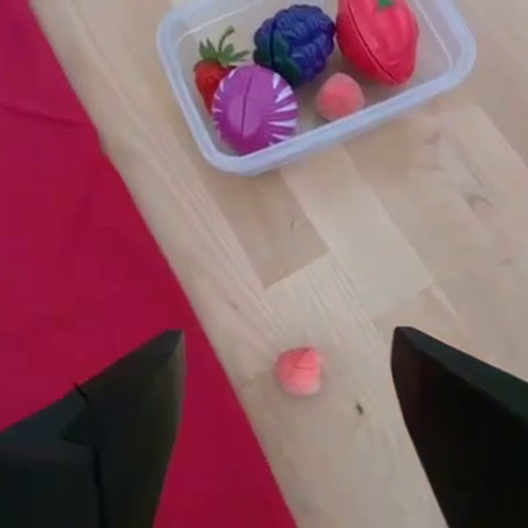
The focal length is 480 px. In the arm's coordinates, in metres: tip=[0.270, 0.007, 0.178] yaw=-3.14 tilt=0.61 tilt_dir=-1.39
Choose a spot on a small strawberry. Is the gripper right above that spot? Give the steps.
Small strawberry: pixel (220, 57)
Spot straight below the gripper: (297, 368)
Offset right in the image ~ -0.044 m
Offset up in the image ~ 0.198 m
Image right, in the arm's axes = (cos(yaw), sin(yaw)) = (cos(-3.14), sin(-3.14)) = (-1.000, -0.002)
Image up, in the arm's axes = (-sin(yaw), cos(yaw)) = (0.002, -1.000)
Move = offset right * image right + offset up * image up = -0.044 * (-1.000, -0.002) + 0.198 * (0.002, -1.000) = (0.044, -0.198) m
Goal = tip + move = (0.270, 0.007) + (0.044, -0.198) = (0.314, -0.191) m
Length of the move = sqrt(0.044**2 + (-0.198)**2) = 0.203 m
Lined up (within 0.02 m)? 0.203 >= 0.02, so no
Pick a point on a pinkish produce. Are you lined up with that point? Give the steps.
Pinkish produce: pixel (254, 100)
Spot straight below the gripper: (297, 368)
Offset right in the image ~ -0.021 m
Offset up in the image ~ 0.157 m
Image right, in the arm's axes = (cos(yaw), sin(yaw)) = (cos(-3.14), sin(-3.14)) = (-1.000, -0.002)
Image up, in the arm's axes = (-sin(yaw), cos(yaw)) = (0.002, -1.000)
Move = offset right * image right + offset up * image up = -0.021 * (-1.000, -0.002) + 0.157 * (0.002, -1.000) = (0.021, -0.157) m
Goal = tip + move = (0.270, 0.007) + (0.021, -0.157) = (0.291, -0.150) m
Length of the move = sqrt(0.021**2 + (-0.157)**2) = 0.158 m
Lined up (within 0.02 m)? 0.158 >= 0.02, so no
